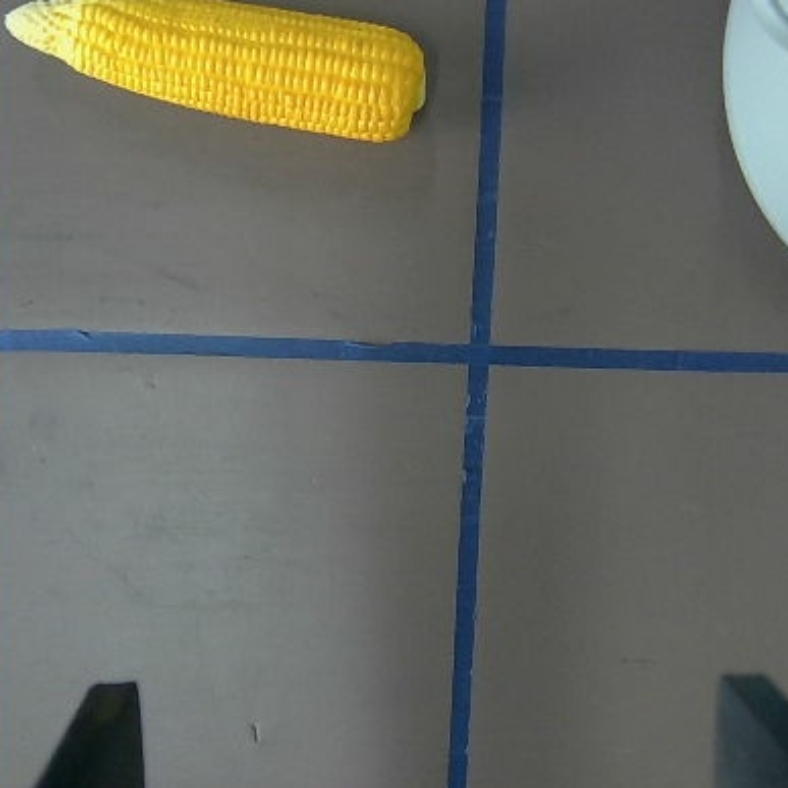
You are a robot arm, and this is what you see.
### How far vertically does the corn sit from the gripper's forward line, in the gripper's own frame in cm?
up by 16

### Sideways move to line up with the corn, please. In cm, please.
left by 5

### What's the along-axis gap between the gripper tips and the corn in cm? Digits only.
25

